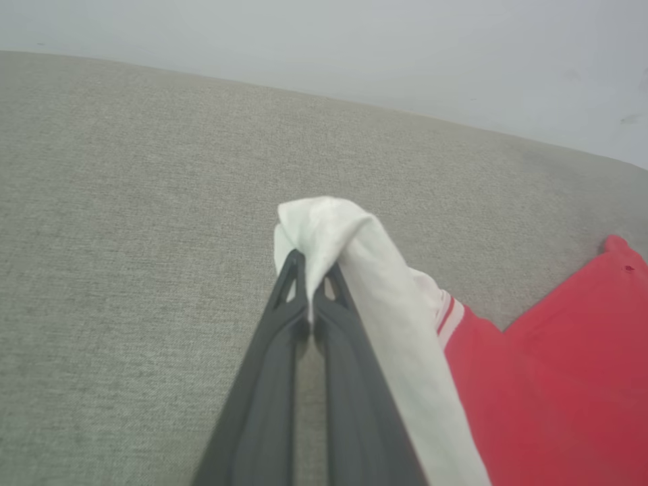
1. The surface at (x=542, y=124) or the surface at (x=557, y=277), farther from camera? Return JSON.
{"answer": "surface at (x=542, y=124)"}
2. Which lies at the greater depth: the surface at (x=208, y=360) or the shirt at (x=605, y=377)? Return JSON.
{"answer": "shirt at (x=605, y=377)"}
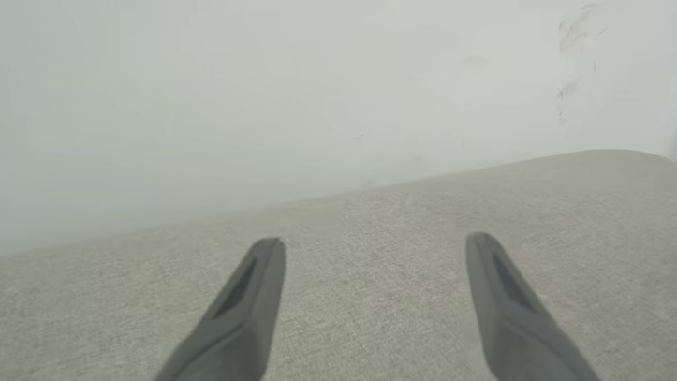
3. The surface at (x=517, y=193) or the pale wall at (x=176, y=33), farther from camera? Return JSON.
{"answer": "pale wall at (x=176, y=33)"}
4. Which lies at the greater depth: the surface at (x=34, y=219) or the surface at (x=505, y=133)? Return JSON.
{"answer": "surface at (x=505, y=133)"}
